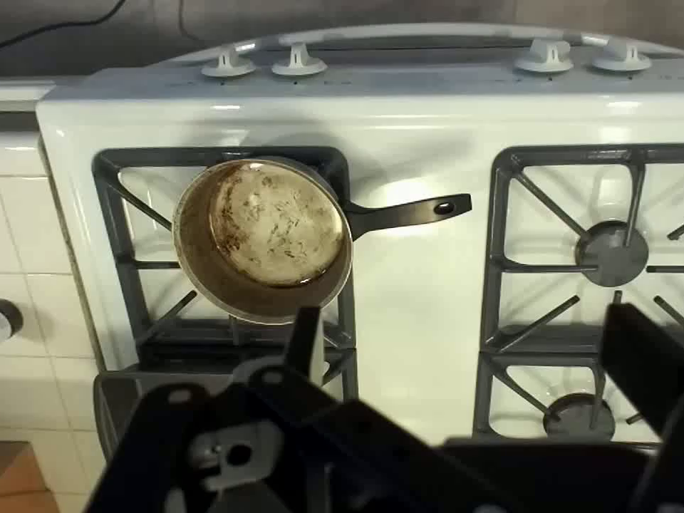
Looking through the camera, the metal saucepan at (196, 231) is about 51.3 cm away.
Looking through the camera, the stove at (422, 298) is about 58.7 cm away.
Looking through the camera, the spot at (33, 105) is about 58.0 cm away.
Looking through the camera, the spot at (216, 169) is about 46.6 cm away.
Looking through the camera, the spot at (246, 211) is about 52.7 cm away.
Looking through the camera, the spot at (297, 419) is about 9.8 cm away.
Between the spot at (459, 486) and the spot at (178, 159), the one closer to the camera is the spot at (459, 486).
